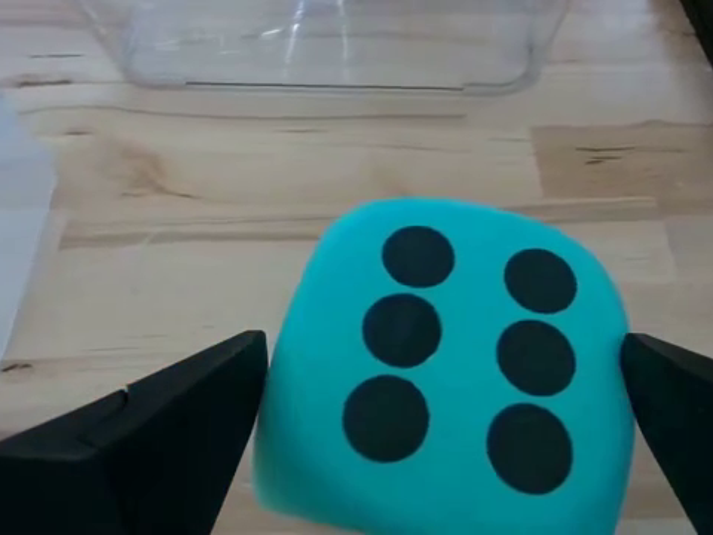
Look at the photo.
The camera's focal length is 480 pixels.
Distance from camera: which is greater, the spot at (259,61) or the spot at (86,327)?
the spot at (259,61)
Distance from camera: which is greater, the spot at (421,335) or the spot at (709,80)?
the spot at (709,80)
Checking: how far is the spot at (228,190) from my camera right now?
roughly 9.0 in
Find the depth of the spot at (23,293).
roughly 8.3 in
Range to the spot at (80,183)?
roughly 9.3 in
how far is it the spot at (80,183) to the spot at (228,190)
roughly 2.7 in
